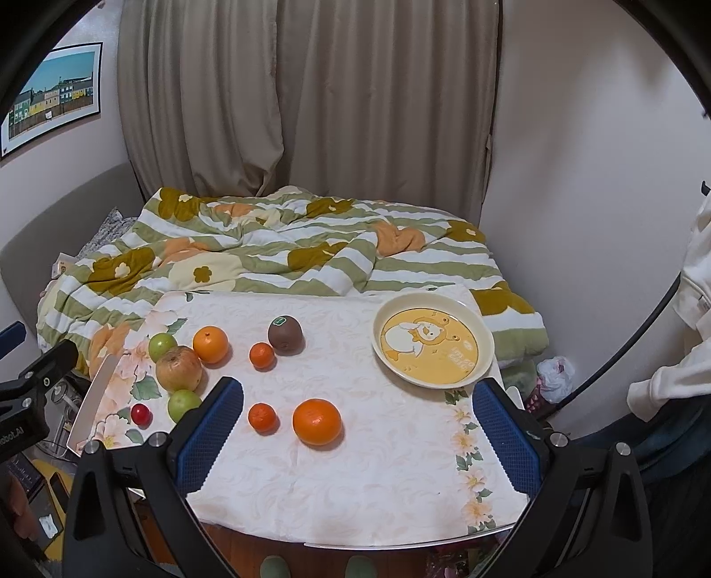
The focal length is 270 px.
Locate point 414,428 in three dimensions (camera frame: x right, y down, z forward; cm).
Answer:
(7.6, 16.1, 32.2)

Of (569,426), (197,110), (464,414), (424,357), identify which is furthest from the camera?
(197,110)

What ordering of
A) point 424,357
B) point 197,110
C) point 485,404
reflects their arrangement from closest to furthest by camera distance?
point 485,404 < point 424,357 < point 197,110

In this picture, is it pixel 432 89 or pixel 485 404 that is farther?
pixel 432 89

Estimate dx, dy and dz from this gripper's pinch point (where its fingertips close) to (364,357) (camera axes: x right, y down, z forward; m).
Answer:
(0.011, 0.044, 0.280)

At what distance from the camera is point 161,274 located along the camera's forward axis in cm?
79.5

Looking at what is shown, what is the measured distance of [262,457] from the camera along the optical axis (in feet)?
0.923

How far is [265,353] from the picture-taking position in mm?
372

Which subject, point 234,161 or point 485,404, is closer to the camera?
point 485,404

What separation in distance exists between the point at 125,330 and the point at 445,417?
898mm

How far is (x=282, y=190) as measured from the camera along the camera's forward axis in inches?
53.46

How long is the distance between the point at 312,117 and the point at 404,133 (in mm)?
488

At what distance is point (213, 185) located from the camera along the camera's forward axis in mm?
1283

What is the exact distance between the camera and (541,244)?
850 mm

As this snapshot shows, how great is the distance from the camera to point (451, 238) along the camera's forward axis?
108.8 cm

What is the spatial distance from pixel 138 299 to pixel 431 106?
1.568 m

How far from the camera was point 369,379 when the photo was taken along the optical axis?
38.0 centimetres

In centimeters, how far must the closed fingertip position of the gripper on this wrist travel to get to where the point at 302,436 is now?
20.1

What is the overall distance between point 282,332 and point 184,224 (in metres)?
0.947

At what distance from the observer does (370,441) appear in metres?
0.308

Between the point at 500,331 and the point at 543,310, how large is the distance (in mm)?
416

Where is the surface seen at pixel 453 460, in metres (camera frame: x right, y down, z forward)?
(0.121, 0.195, 0.286)

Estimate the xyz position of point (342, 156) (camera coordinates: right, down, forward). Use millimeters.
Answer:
(-76, -806, 1340)

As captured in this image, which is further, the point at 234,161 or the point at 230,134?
the point at 234,161

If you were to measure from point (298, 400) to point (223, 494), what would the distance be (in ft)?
0.545

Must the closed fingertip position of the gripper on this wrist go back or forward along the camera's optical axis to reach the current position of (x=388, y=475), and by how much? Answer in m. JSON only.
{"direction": "forward", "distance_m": 0.145}

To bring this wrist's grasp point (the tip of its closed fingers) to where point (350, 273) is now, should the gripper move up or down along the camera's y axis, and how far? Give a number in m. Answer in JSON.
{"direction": "up", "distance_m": 0.128}
